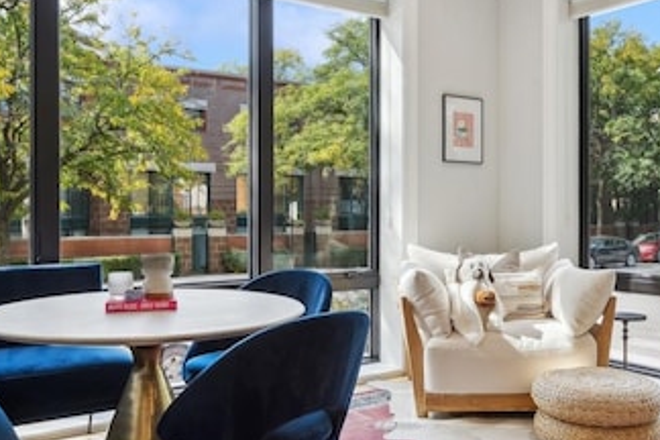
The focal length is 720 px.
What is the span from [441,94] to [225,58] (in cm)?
143

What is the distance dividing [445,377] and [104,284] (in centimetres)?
181

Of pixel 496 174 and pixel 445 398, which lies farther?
pixel 496 174

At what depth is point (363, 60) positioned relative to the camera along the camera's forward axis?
15.6ft

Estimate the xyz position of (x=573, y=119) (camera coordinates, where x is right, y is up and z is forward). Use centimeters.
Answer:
(162, 67, 464)

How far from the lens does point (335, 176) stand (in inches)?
183

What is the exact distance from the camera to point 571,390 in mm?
3086

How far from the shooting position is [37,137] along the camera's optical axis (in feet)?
12.0

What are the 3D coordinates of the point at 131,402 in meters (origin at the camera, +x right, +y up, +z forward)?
(-0.69, -0.64, 2.58)

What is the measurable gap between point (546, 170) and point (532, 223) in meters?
0.38

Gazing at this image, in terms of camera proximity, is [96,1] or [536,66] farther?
[536,66]

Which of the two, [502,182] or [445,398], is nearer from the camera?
[445,398]

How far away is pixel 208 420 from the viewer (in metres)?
1.99

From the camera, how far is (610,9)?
433 cm

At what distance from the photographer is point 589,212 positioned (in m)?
4.62

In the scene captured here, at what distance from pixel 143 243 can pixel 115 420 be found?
5.00ft

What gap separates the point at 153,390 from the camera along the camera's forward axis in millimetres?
2594

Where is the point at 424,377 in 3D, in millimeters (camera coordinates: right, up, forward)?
(499, -824, 3701)

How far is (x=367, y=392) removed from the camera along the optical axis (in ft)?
13.8

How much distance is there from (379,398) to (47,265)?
188 centimetres

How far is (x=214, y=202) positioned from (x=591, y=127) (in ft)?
8.14
